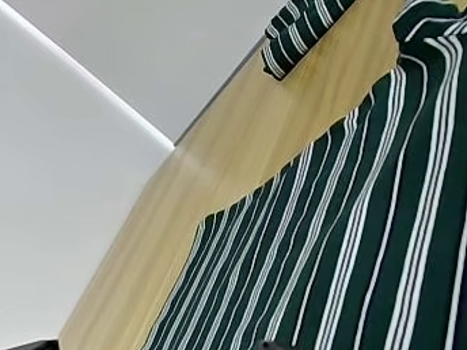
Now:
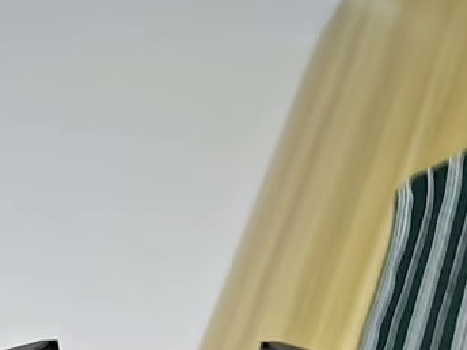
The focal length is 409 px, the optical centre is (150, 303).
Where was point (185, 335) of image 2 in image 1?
out of view
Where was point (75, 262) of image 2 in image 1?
out of view
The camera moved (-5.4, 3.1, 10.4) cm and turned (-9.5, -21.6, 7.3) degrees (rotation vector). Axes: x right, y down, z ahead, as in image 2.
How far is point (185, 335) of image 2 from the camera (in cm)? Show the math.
Match in image 1: out of view, so can't triangulate
Depth ~ 59.8 cm
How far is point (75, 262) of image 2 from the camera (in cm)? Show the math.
Match in image 1: out of view, so can't triangulate
Depth ~ 58.0 cm
